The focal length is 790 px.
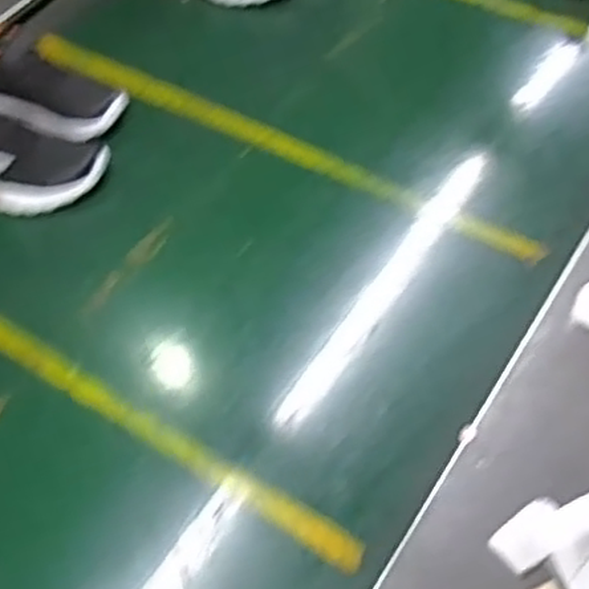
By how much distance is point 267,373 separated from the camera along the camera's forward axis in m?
0.825

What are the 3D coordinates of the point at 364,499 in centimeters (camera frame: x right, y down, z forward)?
(5.8, 17.0, 65.4)

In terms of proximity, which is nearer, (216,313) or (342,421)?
(342,421)

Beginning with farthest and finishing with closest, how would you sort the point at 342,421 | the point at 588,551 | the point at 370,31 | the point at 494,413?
the point at 370,31, the point at 342,421, the point at 494,413, the point at 588,551

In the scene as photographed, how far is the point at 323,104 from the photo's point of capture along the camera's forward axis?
1.028 metres

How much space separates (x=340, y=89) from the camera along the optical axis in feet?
3.370

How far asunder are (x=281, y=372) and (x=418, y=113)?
0.432 m

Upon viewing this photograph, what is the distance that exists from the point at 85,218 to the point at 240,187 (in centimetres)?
16.9

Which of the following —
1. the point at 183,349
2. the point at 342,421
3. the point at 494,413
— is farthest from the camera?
the point at 183,349

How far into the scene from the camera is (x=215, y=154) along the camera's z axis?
33.21 inches

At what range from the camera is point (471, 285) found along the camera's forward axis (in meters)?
0.795

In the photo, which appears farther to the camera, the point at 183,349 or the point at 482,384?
the point at 183,349

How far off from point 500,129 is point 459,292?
1.201ft

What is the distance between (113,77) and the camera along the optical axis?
0.948m

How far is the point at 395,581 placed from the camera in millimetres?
582

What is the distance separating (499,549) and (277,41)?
70.4 cm

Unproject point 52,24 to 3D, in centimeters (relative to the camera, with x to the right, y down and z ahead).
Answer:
(-32.2, -35.9, 105.7)

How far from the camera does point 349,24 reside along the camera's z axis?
102.3cm

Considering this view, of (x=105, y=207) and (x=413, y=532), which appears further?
(x=105, y=207)

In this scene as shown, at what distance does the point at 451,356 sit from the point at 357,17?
52.1cm

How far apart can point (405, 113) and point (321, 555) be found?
0.635 metres

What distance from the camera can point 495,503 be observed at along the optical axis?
606 millimetres

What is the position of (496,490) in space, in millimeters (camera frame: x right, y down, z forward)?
(158, 153, 610)
